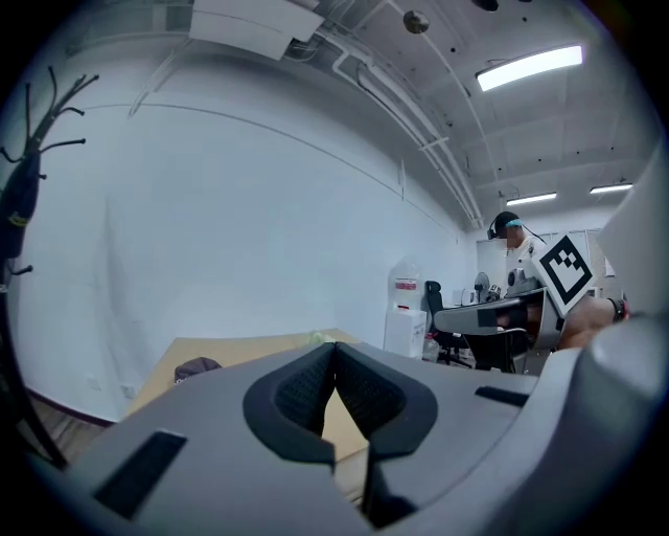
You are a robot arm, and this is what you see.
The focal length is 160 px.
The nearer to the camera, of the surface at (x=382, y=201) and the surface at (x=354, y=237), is the surface at (x=354, y=237).
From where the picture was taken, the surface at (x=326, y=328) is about 1.22 m away.
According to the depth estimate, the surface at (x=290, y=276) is 1.08 m from the camera.
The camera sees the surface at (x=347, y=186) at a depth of 1.44 m.
